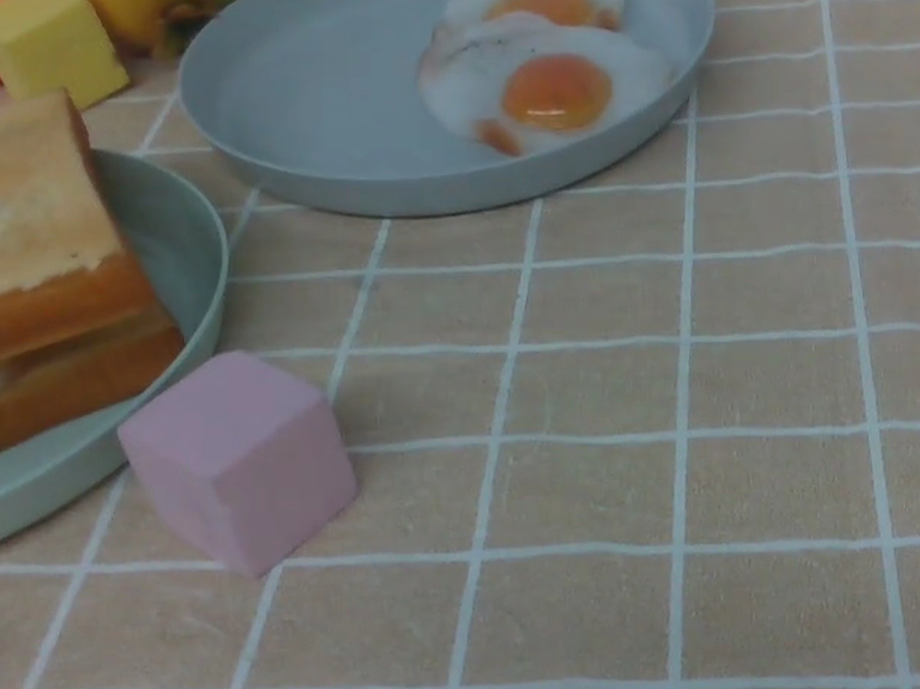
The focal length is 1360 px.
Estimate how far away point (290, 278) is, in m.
0.419
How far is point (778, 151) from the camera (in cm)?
44.1
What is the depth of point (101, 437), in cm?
33.9
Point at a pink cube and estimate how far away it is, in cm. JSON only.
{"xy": [236, 448], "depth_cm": 30.7}
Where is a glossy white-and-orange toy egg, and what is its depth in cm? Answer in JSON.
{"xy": [531, 83], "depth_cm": 46.2}
